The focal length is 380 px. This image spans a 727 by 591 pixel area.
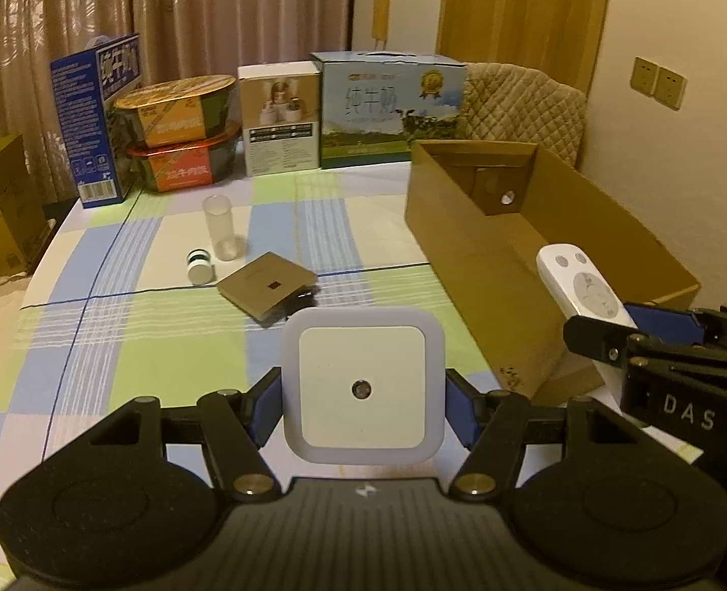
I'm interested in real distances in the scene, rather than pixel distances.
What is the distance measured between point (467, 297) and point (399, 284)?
0.094 m

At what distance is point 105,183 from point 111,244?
0.456 ft

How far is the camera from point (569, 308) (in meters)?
0.174

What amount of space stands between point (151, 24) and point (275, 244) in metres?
1.269

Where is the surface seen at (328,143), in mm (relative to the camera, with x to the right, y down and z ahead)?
(-63, -267, 628)

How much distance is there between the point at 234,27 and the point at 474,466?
161.7 centimetres

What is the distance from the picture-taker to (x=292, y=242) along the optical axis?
50.3cm

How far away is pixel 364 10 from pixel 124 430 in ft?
4.732

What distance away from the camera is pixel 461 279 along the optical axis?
1.321 feet

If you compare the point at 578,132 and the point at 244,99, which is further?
the point at 578,132

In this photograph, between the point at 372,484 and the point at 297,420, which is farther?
the point at 297,420

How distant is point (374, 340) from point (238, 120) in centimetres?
57.3

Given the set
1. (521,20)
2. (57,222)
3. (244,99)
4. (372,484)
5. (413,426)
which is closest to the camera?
(372,484)

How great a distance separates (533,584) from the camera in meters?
0.037

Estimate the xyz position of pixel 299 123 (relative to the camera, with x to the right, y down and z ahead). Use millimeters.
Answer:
(-109, -293, 592)

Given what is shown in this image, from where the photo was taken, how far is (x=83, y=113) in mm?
424

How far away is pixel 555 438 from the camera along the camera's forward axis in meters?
0.087

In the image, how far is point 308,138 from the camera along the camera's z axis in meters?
0.616

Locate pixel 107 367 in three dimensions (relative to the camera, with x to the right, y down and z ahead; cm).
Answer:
(-27.3, 7.9, 33.2)

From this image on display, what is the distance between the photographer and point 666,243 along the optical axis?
0.711 meters

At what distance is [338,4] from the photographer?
1187mm

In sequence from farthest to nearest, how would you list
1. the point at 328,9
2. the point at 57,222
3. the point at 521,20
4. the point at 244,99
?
the point at 328,9, the point at 57,222, the point at 521,20, the point at 244,99

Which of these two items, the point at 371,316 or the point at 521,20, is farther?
the point at 521,20
